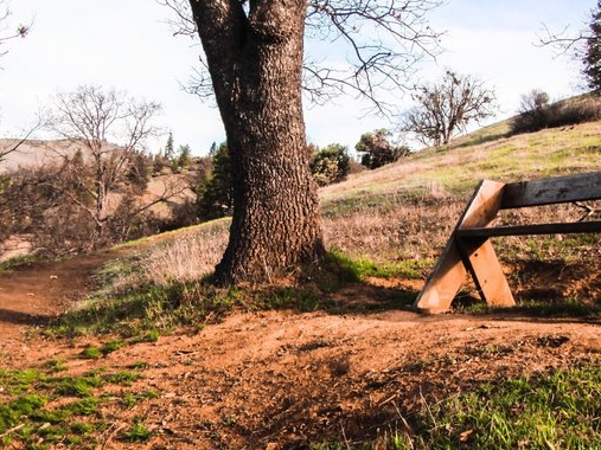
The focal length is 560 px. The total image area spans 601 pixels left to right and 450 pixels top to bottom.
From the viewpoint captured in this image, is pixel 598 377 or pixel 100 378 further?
pixel 100 378

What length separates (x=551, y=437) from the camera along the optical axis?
241 cm

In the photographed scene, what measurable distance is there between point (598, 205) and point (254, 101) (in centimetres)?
668

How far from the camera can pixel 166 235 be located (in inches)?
967

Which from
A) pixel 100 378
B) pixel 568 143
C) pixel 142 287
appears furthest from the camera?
pixel 568 143

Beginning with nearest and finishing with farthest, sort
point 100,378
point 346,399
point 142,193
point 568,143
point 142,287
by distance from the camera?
point 346,399, point 100,378, point 142,287, point 568,143, point 142,193

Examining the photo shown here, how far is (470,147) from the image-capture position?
34.9m

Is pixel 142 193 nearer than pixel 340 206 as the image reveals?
No

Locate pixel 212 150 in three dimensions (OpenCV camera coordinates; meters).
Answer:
(-9.55, -8.11, 61.96)

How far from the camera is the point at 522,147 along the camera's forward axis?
25.6 m

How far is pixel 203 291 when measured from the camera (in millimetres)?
6498

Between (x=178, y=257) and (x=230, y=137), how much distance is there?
8.40ft

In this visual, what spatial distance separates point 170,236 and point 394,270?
17674 millimetres

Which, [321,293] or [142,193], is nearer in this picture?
[321,293]

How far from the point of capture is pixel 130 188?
42081 mm

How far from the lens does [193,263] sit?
7.84m

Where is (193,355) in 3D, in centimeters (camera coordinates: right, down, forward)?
(-95, 117, 510)

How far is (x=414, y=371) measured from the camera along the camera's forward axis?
349cm

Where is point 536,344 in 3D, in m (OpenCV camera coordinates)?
(1.45, 0.73, 3.42)

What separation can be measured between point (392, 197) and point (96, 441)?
13.0 meters

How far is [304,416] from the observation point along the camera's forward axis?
3463mm

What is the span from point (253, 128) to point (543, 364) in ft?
14.1

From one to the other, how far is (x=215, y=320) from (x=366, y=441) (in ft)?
11.1
